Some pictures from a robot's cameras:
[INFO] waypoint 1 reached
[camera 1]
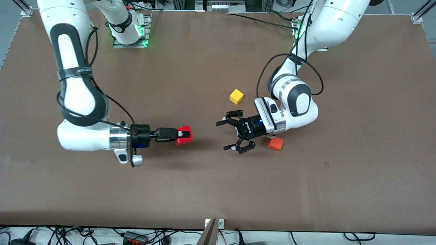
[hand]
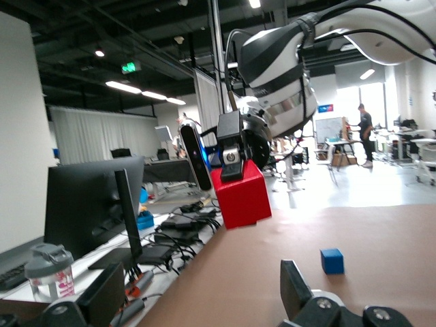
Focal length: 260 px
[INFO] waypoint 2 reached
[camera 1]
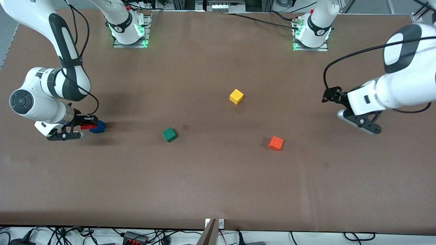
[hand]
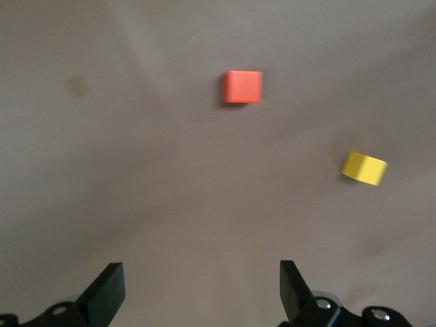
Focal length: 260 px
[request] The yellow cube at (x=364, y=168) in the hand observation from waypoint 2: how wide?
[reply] I'd put it at 0.050 metres.
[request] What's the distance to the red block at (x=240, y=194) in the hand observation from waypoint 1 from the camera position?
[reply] I'd say 0.282 metres.
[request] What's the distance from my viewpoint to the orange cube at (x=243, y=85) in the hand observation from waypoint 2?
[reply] 0.420 metres from the camera.
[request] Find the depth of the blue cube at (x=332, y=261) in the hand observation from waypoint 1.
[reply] 0.702 metres from the camera.
